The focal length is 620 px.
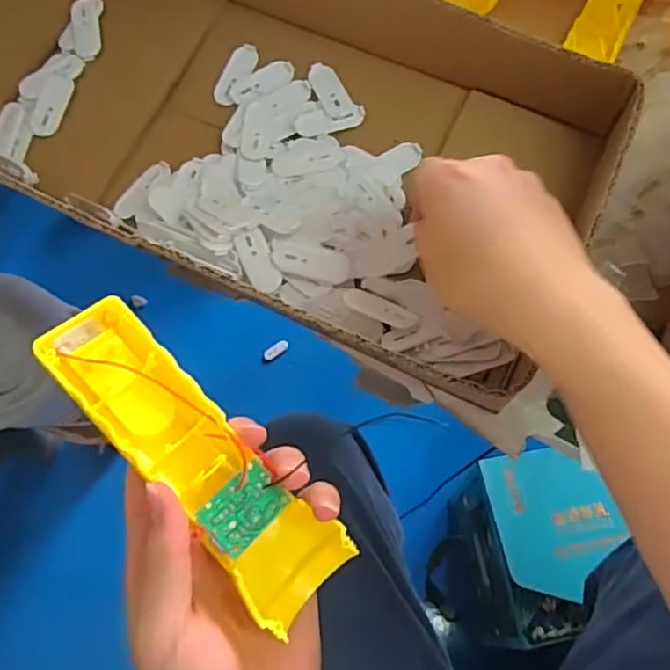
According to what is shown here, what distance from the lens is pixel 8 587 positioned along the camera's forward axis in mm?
1053

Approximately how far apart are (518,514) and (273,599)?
610 mm

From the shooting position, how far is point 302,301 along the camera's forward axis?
15.45 inches

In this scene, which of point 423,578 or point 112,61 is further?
point 423,578

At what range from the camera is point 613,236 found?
0.40 metres

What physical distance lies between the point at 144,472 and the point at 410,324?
176 millimetres

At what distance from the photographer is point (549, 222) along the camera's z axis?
0.925ft

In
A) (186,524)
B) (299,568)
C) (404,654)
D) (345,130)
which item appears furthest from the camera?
(404,654)

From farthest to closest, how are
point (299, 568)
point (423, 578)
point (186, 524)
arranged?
point (423, 578) > point (299, 568) > point (186, 524)

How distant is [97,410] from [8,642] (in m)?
1.01

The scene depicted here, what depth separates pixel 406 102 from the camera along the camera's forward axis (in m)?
0.44

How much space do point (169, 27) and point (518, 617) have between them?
762 millimetres

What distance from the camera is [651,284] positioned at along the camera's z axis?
1.284 ft

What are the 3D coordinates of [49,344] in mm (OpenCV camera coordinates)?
(-123, 3, 281)

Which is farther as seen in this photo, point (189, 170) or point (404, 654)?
point (404, 654)

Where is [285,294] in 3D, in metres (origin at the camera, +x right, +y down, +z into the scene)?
(-0.031, -0.027, 0.396)

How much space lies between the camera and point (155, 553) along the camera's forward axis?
0.843 feet

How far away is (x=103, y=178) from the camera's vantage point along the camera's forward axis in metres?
0.44

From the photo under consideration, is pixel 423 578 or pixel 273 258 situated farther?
pixel 423 578

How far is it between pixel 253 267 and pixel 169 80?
0.589 ft

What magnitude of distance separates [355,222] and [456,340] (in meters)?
0.10

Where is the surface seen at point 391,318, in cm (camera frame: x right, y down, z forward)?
(3.5, -1.1, 38.0)

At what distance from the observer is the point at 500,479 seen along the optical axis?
2.720 feet
